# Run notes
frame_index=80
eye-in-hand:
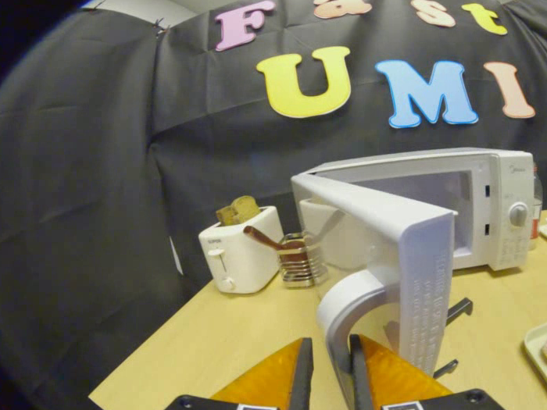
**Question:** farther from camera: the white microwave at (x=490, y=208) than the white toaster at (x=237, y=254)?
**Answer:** No.

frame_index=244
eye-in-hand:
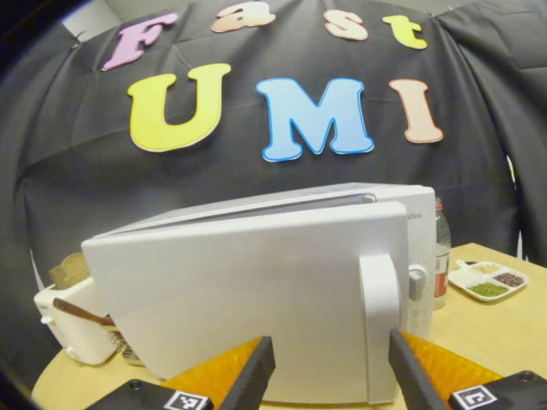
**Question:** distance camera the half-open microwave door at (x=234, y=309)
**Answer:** 18.2 centimetres.

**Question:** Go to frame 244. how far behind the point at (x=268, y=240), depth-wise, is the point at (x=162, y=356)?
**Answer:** 7.2 centimetres.

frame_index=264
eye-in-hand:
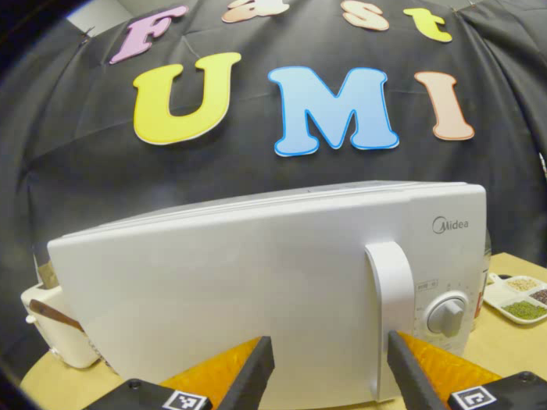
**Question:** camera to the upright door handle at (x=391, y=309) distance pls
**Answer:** 12.7 centimetres.

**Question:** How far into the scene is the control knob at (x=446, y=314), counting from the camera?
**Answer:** 15.3 centimetres.

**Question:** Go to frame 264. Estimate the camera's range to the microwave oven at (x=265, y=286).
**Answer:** 16.4 centimetres.

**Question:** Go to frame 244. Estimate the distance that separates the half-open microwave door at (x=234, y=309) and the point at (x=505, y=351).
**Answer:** 39.7 centimetres.

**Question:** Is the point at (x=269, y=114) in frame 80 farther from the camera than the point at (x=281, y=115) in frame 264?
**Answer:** Yes.

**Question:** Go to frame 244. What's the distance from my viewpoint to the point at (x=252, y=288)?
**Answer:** 17.4 centimetres.

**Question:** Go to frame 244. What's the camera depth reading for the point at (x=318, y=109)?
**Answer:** 74.7 centimetres.

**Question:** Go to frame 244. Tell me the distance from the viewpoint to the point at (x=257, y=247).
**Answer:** 16.6 centimetres.

